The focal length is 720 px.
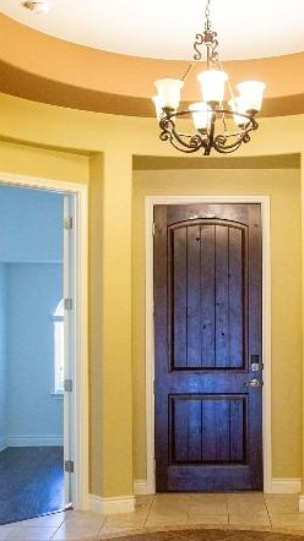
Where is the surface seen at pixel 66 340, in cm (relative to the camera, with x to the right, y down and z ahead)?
(-61, 51, 524)

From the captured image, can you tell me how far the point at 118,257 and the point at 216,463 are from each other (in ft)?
5.78

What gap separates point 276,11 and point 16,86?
163 centimetres

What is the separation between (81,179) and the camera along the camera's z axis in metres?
5.23

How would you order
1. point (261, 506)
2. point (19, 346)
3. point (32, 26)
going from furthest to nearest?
point (19, 346) → point (261, 506) → point (32, 26)

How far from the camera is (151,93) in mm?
4705

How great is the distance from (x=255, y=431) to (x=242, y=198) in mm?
1784

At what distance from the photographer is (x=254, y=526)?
4603mm

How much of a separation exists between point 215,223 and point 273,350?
108 centimetres

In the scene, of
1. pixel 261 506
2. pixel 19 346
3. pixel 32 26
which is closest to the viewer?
pixel 32 26

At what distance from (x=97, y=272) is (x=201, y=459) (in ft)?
5.44

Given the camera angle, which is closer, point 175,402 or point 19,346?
point 175,402

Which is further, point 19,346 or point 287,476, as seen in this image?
point 19,346

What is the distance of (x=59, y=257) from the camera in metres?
7.48

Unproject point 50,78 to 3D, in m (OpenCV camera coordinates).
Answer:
(-0.60, -1.14, 4.39)

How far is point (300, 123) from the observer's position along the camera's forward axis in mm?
5073

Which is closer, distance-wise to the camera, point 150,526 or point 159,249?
point 150,526

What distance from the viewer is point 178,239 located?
552 centimetres

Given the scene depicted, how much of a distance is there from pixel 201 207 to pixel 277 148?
0.75 meters

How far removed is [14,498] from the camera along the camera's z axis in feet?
18.0

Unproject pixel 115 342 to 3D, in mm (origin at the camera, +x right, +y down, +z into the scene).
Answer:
(-254, 508, 5099)

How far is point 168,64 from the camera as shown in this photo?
480cm

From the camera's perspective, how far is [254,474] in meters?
5.43
